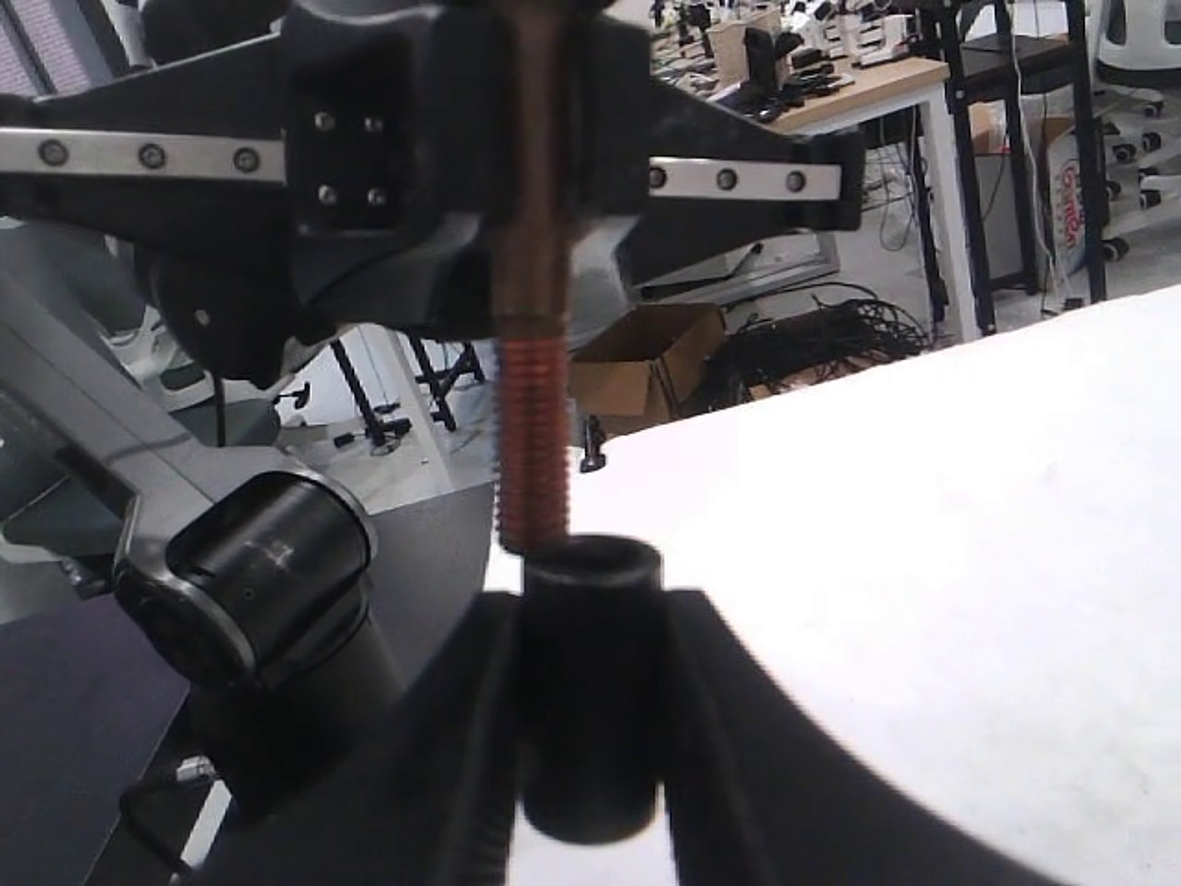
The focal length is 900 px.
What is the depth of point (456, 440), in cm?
270.7
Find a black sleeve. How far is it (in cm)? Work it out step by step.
Position in the image: (591, 693)
Endpoints: (592, 536), (592, 844)
Span in the image = 844 - 536 = 308 px
Actual span ≈ 3.6 cm
Distance = focal length * actual span / span in the image = 900 * 3.6 / 308 = 10.5 cm
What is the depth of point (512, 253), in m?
0.102
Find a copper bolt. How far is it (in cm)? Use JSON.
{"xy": [532, 445], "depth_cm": 11.0}
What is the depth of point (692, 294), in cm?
316.4
